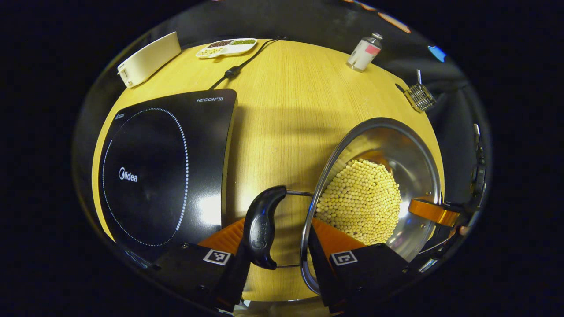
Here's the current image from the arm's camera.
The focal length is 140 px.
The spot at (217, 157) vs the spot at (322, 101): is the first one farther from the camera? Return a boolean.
False
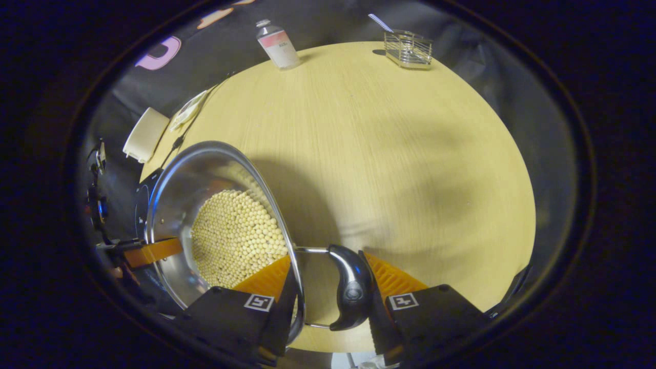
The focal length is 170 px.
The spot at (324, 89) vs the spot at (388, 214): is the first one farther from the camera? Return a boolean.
True
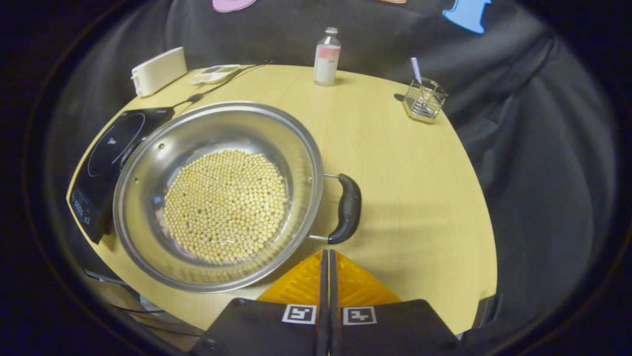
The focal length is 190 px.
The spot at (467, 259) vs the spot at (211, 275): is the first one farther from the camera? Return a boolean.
True
